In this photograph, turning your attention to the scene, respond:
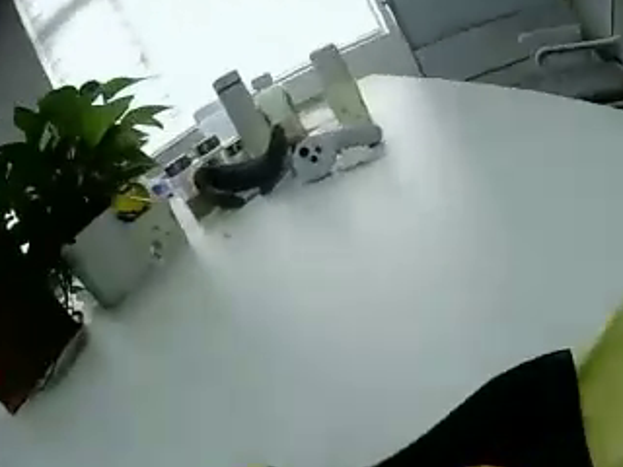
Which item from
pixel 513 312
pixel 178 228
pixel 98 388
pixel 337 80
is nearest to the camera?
pixel 513 312

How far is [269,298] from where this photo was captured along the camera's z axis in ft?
1.092

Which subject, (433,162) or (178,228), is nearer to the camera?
(433,162)

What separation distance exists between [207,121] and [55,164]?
1.075 metres

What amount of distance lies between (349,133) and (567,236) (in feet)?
1.284

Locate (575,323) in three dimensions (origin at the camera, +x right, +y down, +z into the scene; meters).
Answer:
(0.119, 0.039, 0.154)

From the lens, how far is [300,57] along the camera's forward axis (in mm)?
1997

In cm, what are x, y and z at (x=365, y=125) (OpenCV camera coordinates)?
(7.3, -15.5, 56.7)

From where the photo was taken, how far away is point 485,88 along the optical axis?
0.594 m

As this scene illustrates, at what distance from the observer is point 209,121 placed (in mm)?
1560

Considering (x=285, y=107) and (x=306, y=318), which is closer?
(x=306, y=318)

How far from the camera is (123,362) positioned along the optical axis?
1.277 ft

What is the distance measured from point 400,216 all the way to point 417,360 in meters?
0.168

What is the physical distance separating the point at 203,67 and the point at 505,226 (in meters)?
2.110

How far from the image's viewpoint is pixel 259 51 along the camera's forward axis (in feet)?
6.518

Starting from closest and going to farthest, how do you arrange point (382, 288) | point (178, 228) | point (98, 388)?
point (382, 288)
point (98, 388)
point (178, 228)

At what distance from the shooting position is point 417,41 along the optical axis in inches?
65.74

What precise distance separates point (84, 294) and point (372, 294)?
69.5cm

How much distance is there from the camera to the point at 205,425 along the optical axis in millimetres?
233

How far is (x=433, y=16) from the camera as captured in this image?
1611 millimetres

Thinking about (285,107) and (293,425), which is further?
(285,107)

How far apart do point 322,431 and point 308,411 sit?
17 millimetres

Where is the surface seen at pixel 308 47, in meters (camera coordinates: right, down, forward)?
(-0.041, -0.967, 1.973)
